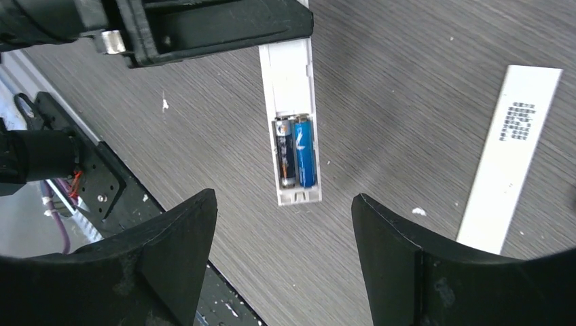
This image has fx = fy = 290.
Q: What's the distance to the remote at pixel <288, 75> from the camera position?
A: The depth is 0.166 m.
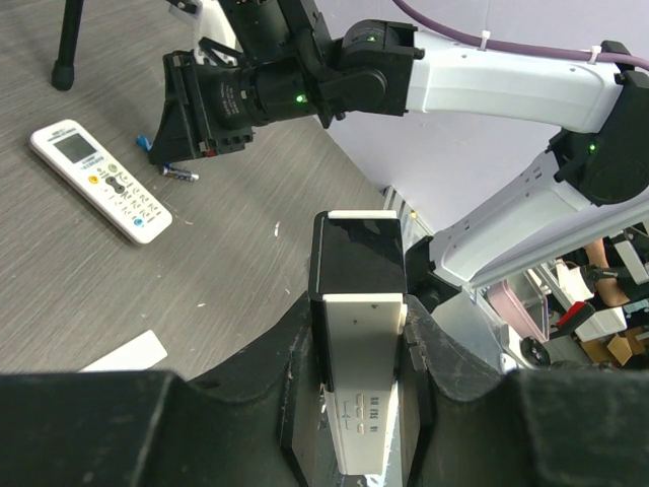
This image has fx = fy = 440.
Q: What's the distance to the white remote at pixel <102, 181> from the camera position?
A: The depth is 0.426 m.
